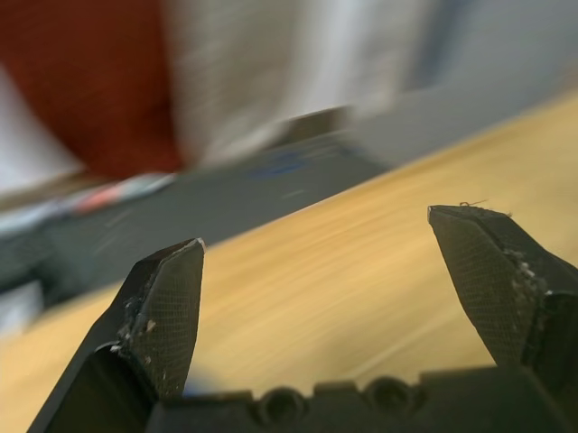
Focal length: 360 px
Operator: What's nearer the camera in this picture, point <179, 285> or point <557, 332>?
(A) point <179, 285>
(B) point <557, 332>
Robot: (B) point <557, 332>
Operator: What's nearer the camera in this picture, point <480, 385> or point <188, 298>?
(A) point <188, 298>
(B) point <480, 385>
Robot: (B) point <480, 385>
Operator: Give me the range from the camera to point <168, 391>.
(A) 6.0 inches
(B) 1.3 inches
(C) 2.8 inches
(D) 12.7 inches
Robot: (C) 2.8 inches
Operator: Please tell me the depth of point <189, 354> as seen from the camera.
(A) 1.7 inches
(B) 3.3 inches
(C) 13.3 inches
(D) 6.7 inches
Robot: (B) 3.3 inches
